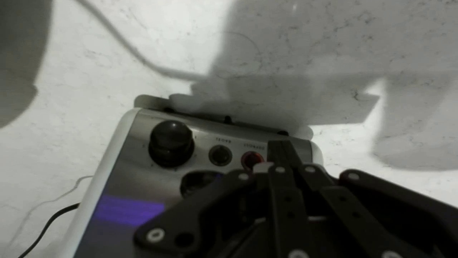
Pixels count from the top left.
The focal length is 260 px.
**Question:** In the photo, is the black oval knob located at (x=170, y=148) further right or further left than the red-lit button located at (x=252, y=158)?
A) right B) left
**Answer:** B

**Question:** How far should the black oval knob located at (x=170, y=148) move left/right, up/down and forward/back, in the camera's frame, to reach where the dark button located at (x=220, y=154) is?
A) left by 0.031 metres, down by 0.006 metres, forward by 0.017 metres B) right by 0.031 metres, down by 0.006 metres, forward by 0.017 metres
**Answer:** B

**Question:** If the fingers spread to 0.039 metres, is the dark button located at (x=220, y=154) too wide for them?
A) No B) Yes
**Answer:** A

